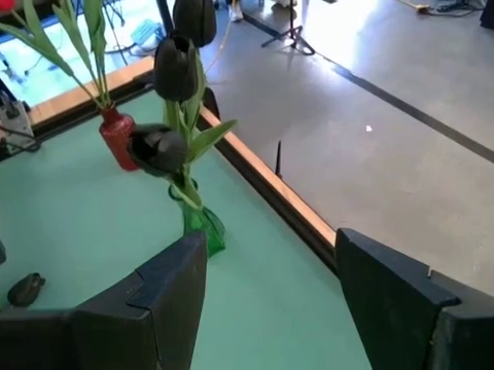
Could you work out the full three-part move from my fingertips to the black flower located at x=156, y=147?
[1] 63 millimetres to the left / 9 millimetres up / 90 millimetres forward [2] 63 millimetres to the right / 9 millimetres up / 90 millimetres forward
1

